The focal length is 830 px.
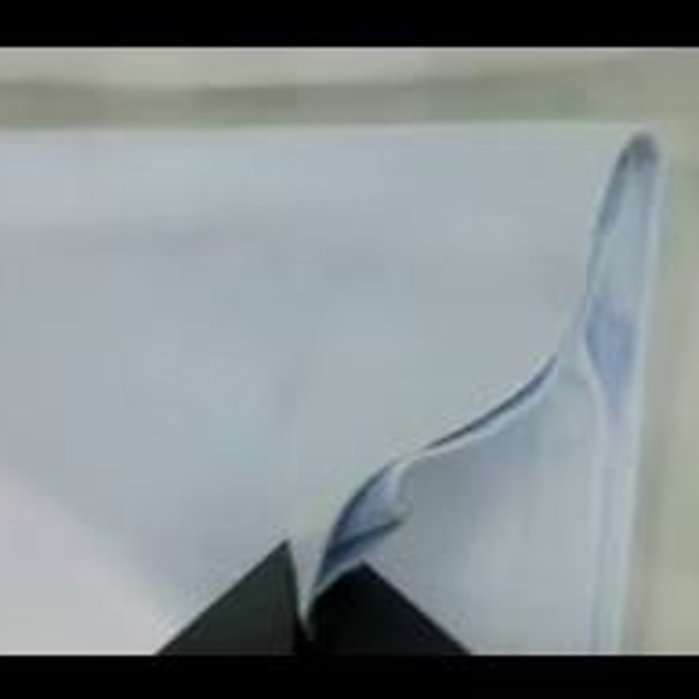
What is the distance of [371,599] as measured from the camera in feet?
0.496

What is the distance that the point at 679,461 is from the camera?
0.733 feet

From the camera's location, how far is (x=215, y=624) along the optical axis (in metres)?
0.138

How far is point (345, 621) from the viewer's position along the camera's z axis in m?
0.146
